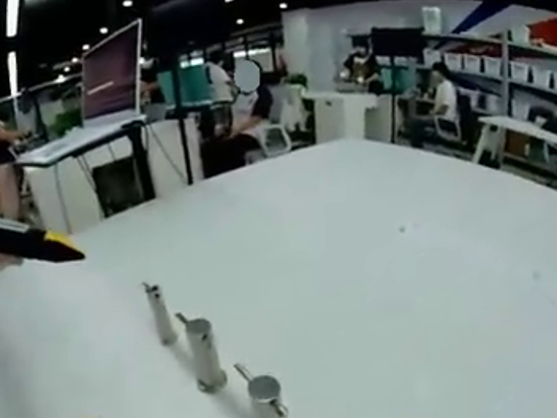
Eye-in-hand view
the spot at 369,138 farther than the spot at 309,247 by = 11.9ft
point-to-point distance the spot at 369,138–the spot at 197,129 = 8.0ft
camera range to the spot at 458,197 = 2.1ft
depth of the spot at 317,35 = 18.4ft
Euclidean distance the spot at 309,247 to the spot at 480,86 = 17.8ft
